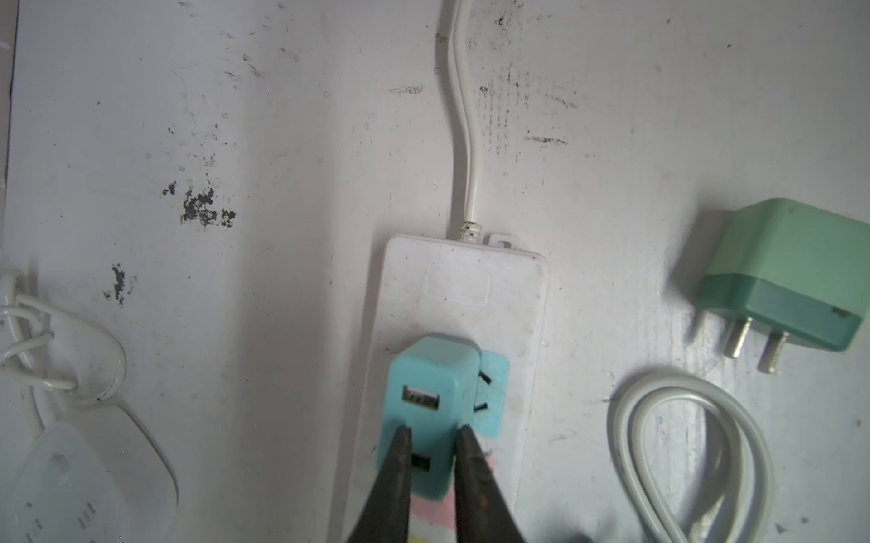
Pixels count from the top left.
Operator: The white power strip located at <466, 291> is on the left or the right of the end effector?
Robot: right
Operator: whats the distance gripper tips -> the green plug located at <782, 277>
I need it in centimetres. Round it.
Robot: 14 cm
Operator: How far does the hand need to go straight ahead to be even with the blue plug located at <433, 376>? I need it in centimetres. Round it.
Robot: 1 cm
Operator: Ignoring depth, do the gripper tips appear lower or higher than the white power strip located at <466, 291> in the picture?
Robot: lower
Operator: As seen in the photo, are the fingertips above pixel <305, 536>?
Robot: yes
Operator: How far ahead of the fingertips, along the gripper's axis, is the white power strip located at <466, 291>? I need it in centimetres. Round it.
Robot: 6 cm
